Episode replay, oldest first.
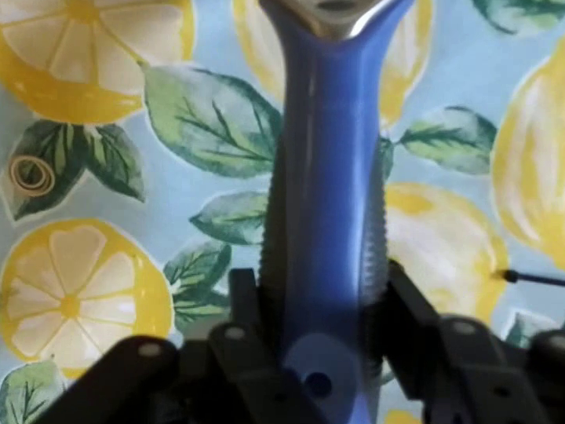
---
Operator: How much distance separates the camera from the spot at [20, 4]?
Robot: It's about 19.7 centimeters away.
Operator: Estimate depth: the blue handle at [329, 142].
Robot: Looks like 13.6 centimeters.
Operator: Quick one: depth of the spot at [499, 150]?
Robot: About 22.9 centimeters from the camera.
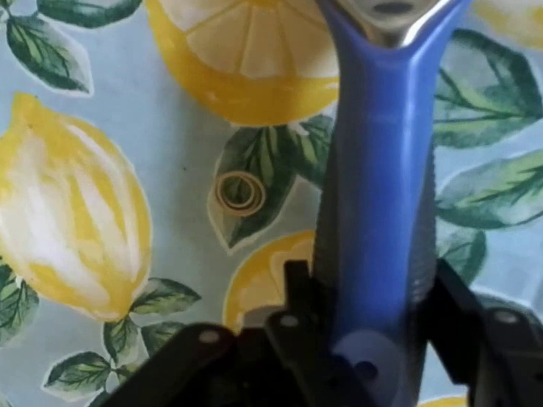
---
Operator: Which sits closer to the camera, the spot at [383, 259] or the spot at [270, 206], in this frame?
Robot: The closer one is the spot at [383, 259].
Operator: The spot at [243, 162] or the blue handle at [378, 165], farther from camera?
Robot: Farther: the spot at [243, 162]
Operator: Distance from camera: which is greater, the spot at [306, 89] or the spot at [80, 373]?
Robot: Looks like the spot at [80, 373].
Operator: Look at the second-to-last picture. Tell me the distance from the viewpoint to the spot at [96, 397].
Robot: Roughly 9.8 centimeters.
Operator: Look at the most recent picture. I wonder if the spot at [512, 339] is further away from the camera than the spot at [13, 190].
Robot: no
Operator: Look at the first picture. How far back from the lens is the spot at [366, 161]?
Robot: Depth: 13.8 centimeters.
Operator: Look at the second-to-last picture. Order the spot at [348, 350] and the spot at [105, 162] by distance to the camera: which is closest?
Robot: Pretty sure it's the spot at [348, 350].
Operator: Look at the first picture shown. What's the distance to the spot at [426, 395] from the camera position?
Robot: The depth is 13.5 centimeters.
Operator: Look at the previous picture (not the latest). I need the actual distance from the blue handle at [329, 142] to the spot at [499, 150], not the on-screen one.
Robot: Best guess: 11.7 centimeters.
